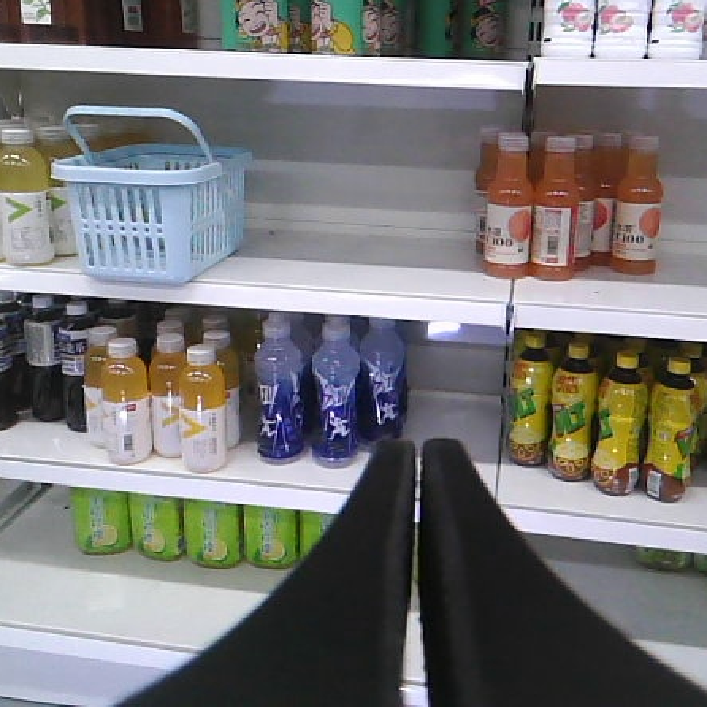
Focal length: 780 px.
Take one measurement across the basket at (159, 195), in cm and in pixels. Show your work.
Actual size ~ 25.2 cm
Endpoints: (67, 188), (242, 203)
Size in pixels = sqrt((242 - 67)**2 + (203 - 188)**2) = 176 px
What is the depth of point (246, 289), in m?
1.038
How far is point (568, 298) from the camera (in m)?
1.010
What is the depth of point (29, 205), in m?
1.063
